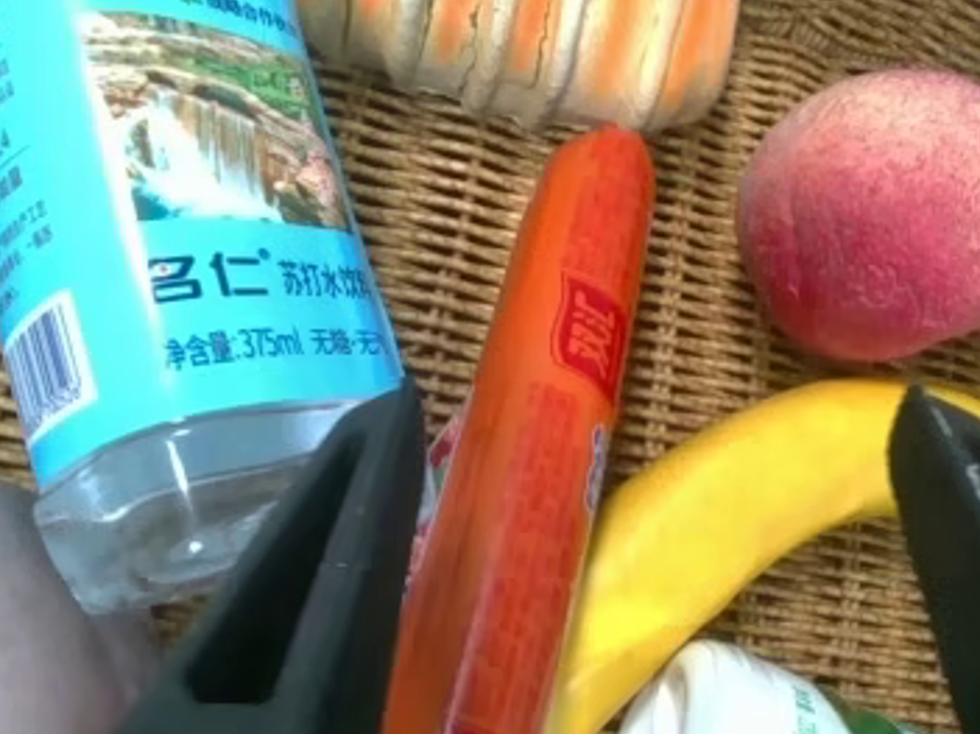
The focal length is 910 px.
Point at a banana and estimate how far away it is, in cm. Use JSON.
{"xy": [788, 523], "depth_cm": 19.5}
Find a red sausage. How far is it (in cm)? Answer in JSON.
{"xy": [537, 512], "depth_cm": 15.9}
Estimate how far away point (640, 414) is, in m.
0.23
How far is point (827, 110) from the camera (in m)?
0.20
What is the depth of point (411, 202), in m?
0.22
